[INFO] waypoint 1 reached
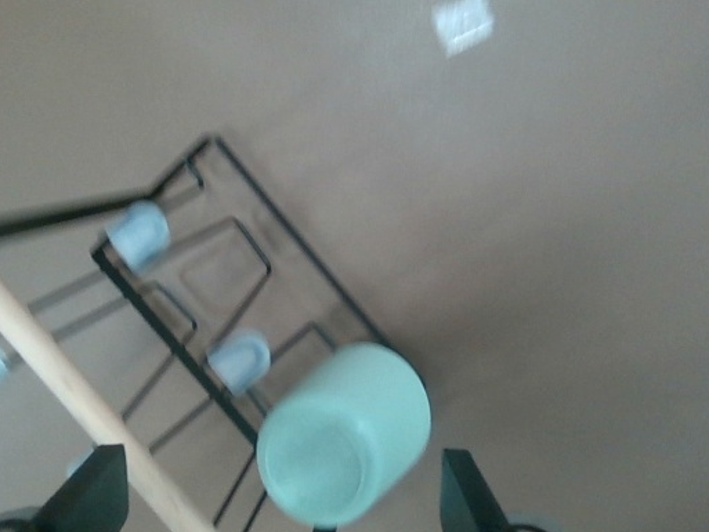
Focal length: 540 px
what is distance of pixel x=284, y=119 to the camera About 34.2cm.
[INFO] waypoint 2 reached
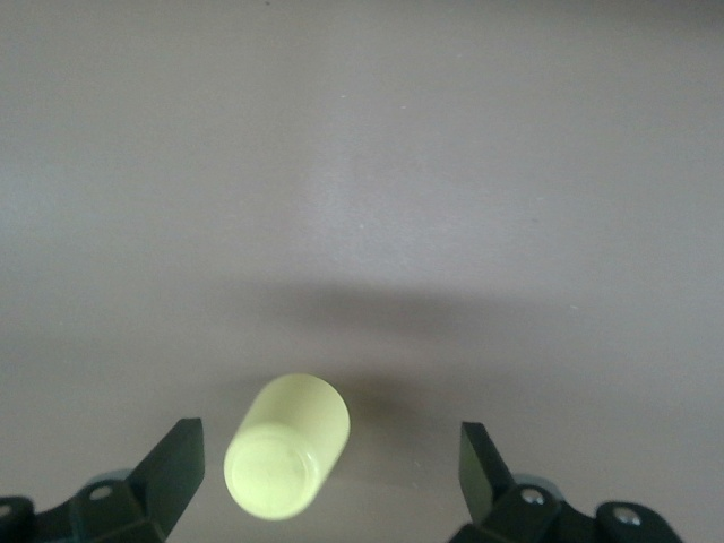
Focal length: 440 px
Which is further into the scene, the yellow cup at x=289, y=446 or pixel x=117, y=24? Pixel x=117, y=24.
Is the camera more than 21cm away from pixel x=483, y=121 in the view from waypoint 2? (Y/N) Y.
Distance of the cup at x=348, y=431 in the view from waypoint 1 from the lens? About 24.0cm.
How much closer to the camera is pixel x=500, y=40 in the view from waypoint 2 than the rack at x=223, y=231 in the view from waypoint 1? 5.1cm.
